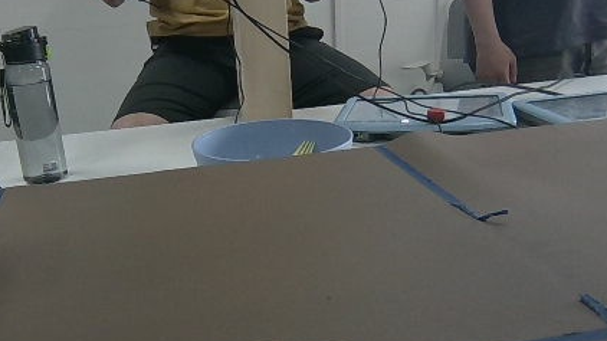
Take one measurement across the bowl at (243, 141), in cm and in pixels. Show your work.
Physical size: about 19.9 cm
Edge pixels: (192, 147), (349, 130)
Size in the image = sqrt((349 - 192)^2 + (147 - 130)^2) = 158 px
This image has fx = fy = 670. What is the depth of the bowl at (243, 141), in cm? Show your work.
Distance from the camera = focal length * physical size / size in the image = 670 * 19.9 / 158 = 84.4 cm
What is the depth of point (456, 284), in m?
0.423
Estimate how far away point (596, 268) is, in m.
0.427
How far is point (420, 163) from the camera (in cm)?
66.0
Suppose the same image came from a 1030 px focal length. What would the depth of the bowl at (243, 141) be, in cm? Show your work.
Distance from the camera = focal length * physical size / size in the image = 1030 * 19.9 / 158 = 129.7 cm
